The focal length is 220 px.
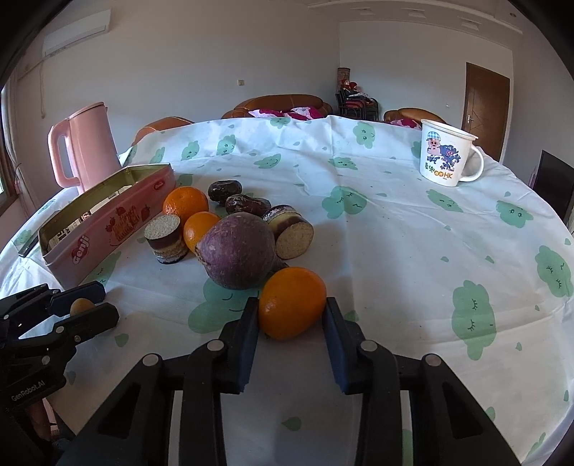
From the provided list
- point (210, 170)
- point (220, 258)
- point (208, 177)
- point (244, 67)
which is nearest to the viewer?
point (220, 258)

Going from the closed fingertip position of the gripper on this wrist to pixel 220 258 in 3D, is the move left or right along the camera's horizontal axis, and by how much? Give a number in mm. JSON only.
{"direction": "left", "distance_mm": 39}

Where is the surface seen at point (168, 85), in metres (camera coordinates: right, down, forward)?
(-1.360, -1.813, 1.694)

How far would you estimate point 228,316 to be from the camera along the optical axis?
128 mm

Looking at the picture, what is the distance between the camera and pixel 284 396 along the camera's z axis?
0.293 feet

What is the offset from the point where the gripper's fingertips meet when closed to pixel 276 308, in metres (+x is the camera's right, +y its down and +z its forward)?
(-0.008, -0.007, -0.026)

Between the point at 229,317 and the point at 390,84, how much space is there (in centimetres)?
470.1

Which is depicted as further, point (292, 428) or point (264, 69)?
point (264, 69)

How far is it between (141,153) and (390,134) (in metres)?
0.595

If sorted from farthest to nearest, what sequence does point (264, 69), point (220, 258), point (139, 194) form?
point (264, 69) → point (139, 194) → point (220, 258)

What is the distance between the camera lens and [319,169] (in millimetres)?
290

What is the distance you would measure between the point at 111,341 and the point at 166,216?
11.6cm

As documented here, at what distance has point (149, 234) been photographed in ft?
0.499

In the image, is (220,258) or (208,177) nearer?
(220,258)

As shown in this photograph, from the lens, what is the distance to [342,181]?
0.265m

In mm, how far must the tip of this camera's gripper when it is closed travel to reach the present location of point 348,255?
62

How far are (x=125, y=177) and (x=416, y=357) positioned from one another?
0.449m

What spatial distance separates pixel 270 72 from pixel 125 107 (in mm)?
2131

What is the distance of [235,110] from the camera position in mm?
2352

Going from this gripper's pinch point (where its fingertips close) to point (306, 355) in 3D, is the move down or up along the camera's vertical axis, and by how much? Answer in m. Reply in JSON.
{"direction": "down", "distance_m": 0.021}

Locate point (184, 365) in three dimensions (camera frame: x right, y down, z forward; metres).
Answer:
(-0.040, 0.045, 0.068)

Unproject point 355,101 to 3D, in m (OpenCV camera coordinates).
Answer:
(1.210, -2.664, 3.277)

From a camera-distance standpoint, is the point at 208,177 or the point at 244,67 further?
the point at 244,67

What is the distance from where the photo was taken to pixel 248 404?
86mm

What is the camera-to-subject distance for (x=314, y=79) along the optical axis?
3162 mm

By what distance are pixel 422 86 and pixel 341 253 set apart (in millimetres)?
4487

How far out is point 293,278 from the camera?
0.110m
